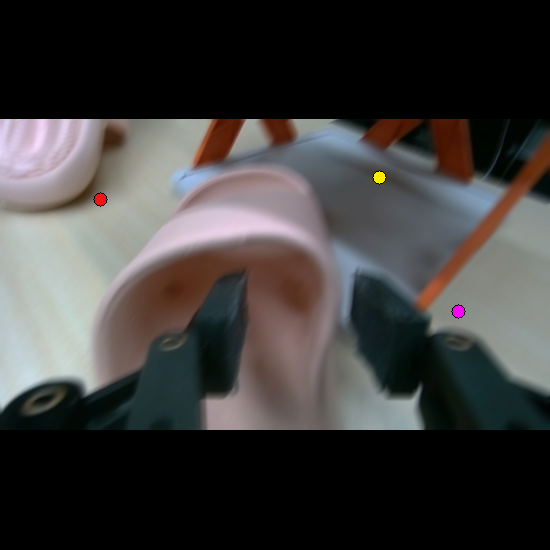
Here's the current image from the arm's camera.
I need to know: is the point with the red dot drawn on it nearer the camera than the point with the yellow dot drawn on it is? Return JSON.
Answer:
{"value": true}
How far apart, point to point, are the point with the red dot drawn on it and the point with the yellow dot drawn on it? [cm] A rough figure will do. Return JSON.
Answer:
{"value_cm": 27}
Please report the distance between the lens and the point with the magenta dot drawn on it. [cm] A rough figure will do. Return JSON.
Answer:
{"value_cm": 19}
